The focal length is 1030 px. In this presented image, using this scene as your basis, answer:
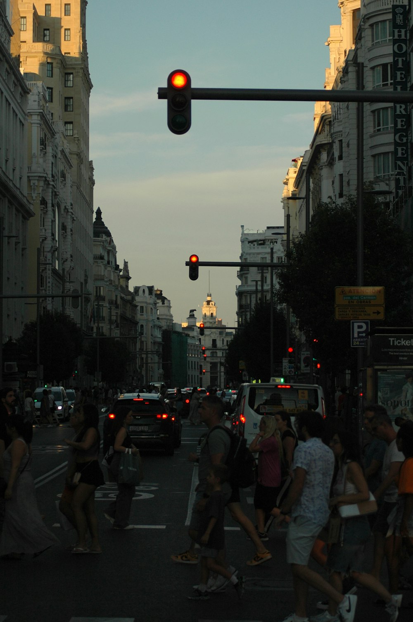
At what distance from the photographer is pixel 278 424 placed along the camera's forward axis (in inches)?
494

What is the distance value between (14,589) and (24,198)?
72.1 meters

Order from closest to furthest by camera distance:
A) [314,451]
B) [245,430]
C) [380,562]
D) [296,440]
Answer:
[314,451], [380,562], [296,440], [245,430]

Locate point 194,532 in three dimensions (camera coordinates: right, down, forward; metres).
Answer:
(-0.11, 1.99, 9.27)

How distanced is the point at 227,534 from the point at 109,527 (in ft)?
5.21

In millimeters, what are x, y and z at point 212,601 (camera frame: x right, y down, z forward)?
(48, 2486, 8844)

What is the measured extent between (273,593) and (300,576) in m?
1.69

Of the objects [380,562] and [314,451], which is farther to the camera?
[380,562]

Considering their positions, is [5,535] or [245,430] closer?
[5,535]

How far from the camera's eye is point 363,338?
21.8 metres

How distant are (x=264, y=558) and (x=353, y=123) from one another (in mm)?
52602

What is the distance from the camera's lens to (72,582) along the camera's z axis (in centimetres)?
949

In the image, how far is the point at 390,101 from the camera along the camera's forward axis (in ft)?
38.7

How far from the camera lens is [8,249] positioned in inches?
2884

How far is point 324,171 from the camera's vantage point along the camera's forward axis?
254ft

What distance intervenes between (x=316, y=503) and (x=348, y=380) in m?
60.6

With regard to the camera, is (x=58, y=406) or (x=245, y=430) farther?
(x=58, y=406)

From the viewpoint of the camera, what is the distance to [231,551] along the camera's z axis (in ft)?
38.4

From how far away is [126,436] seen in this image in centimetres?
1271

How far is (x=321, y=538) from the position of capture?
28.0 feet

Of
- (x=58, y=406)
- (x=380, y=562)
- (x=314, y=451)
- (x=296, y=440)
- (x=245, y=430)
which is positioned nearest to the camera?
(x=314, y=451)

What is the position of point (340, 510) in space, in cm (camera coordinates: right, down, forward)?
(100, 149, 769)

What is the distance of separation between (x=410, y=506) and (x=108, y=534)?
5.35 metres
